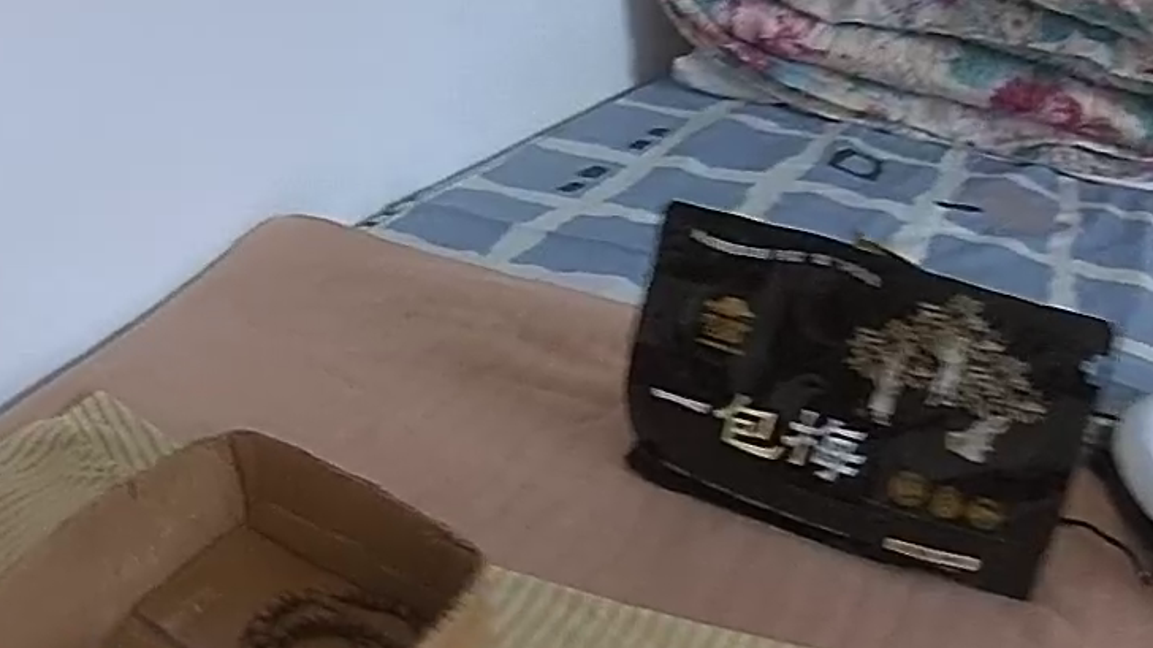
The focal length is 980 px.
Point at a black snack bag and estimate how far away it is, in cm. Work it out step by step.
Location: (860, 400)
Endpoints: (639, 325), (1074, 468)
Span in pixels = √((1074 − 639)² + (468 − 325)²) = 458 px
Physical span ≈ 22.9 cm
Depth = focal length × physical span / span in pixels = 980 × 22.9 / 458 = 49.0 cm
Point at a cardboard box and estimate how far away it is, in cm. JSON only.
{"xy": [148, 587], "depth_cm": 41.7}
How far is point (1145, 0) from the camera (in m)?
0.91
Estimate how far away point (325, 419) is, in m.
0.56
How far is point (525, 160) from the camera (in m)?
1.00
